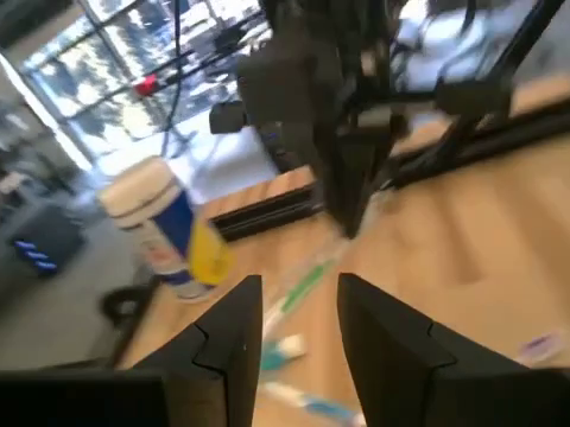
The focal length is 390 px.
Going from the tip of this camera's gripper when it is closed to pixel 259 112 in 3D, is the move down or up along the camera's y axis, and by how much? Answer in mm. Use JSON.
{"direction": "up", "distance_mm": 70}

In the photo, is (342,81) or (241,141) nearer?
(342,81)

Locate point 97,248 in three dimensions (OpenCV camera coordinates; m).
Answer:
(-1.682, 0.315, 3.370)

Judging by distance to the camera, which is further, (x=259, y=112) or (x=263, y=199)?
(x=263, y=199)

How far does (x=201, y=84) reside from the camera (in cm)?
432.2

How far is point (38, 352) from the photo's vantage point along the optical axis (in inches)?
92.88

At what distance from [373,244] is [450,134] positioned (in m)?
0.194

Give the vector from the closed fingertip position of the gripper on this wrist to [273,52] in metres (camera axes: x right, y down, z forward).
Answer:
(-0.011, -0.094, 0.068)

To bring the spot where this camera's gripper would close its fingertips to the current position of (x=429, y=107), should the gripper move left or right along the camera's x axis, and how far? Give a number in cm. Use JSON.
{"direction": "right", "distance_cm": 6.8}

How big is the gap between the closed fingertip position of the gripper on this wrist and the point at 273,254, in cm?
49.0

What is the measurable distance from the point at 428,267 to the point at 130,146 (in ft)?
16.461

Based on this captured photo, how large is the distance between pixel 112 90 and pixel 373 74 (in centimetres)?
504.7

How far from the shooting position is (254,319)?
0.264 ft

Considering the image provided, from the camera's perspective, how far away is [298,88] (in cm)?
17.7

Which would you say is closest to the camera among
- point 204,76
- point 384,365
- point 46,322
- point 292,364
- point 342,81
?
point 384,365

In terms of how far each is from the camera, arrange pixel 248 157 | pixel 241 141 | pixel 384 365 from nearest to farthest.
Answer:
pixel 384 365 < pixel 248 157 < pixel 241 141

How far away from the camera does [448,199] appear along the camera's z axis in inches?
20.44

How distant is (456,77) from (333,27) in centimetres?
6.6

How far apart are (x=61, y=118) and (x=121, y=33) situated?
1347 mm

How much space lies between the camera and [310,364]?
1.326ft

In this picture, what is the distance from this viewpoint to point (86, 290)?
2.784 metres

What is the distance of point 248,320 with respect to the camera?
75mm

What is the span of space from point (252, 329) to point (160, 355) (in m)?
0.021

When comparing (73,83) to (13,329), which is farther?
(73,83)

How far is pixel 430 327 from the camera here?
73mm

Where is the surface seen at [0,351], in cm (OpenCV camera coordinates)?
(-202.3, 98.4, 261.0)

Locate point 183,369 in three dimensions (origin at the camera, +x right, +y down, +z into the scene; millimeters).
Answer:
(-15, 23, 57)
